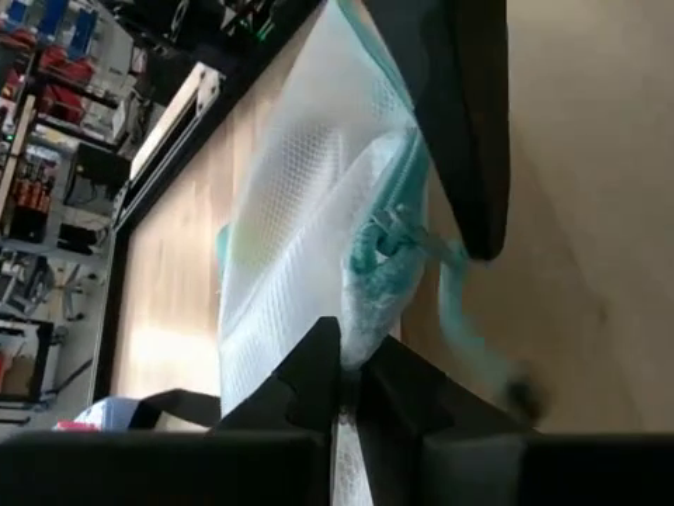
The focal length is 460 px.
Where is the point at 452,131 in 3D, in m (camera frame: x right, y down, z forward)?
(0.023, -0.024, 0.093)

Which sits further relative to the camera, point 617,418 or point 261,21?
point 261,21

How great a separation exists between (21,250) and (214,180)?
11.880ft

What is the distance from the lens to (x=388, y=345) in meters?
0.087

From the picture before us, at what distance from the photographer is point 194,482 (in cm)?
3.4

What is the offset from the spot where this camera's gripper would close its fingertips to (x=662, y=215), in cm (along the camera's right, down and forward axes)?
(11.4, -3.3, 6.0)

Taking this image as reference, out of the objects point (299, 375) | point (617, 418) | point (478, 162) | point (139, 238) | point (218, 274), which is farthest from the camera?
point (139, 238)

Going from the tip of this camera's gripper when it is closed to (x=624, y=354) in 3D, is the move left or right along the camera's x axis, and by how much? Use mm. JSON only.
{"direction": "right", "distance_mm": 99}

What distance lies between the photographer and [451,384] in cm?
7.1

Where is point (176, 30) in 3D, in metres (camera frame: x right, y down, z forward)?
(-0.148, -0.204, 0.407)

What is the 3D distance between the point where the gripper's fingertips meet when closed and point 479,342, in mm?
119

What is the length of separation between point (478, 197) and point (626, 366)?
11.4 cm

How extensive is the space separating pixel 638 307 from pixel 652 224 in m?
0.031

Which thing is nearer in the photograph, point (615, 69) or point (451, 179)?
point (451, 179)

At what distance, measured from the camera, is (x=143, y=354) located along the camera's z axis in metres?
0.525

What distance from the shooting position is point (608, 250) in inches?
7.09

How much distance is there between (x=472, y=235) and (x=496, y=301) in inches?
4.76

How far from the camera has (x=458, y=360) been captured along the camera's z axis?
21.5 centimetres

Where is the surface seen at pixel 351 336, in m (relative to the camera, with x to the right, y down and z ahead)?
(0.003, 0.016, 0.090)

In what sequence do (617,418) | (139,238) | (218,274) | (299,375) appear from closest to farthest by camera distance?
(299,375) < (617,418) < (218,274) < (139,238)

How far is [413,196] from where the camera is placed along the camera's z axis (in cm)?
10.3

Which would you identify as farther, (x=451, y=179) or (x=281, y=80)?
(x=281, y=80)

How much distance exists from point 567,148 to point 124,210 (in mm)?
658

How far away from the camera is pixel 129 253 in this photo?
681 mm

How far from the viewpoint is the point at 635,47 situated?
194 mm

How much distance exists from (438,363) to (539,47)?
0.162 m

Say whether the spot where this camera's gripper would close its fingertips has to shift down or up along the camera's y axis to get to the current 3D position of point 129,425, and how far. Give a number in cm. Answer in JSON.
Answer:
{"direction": "down", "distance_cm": 15.3}
